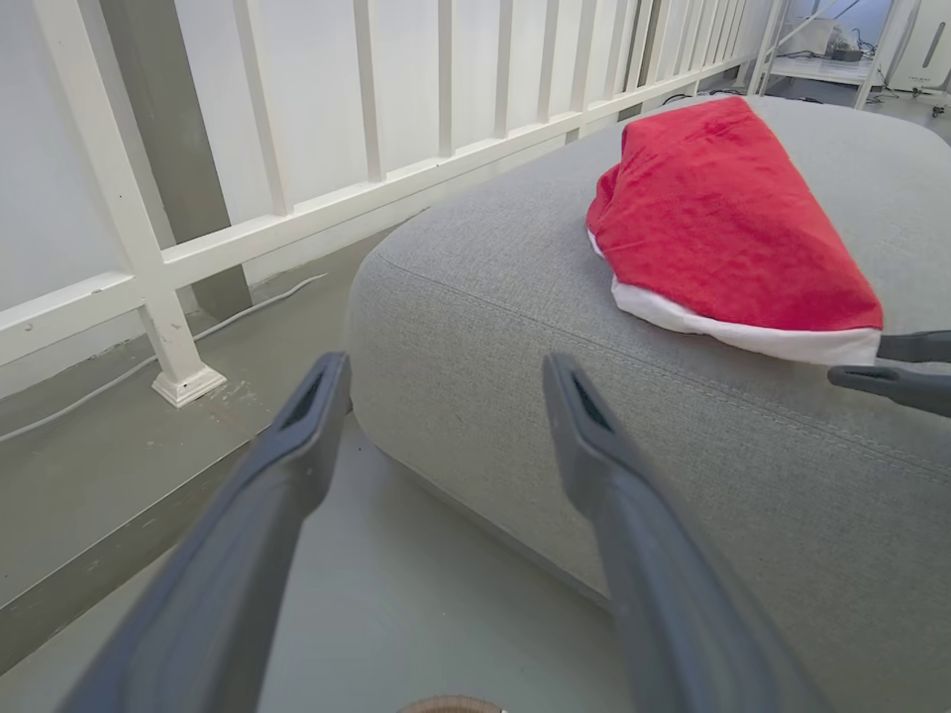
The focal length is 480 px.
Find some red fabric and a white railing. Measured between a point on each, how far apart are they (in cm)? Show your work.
Red fabric: pixel (709, 226), depth ≈ 29.8 cm
White railing: pixel (704, 41), depth ≈ 174.1 cm
Offset in the image plane ≈ 134.8 cm
Depth offset = 174.1 - 29.8 = 144.3 cm
Total distance = √(offset in the image plane² + depth offset²) = √(134.8² + 144.3²) = 197.5 cm
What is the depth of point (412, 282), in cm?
40.9
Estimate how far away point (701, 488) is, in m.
0.293
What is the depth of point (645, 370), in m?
0.307
